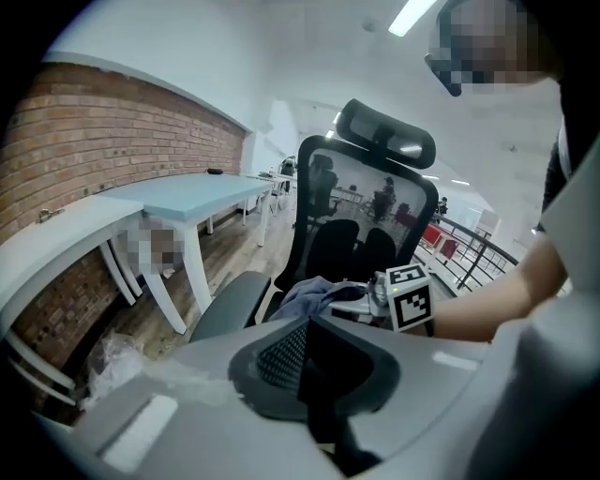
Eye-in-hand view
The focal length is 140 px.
**Question:** Estimate the camera's range to the surface at column 364, row 286.
[A] 9.2 in
[B] 14.1 in
**Answer:** A

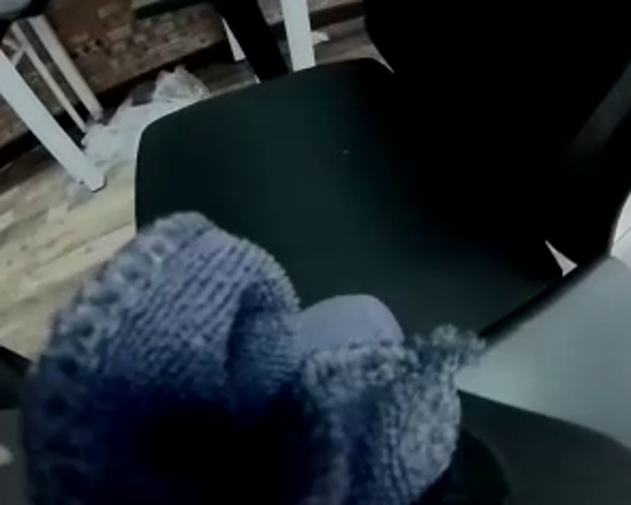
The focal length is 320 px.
**Question:** Estimate the camera's range to the surface at column 300, row 3.
[A] 17.8 in
[B] 26.0 in
**Answer:** B

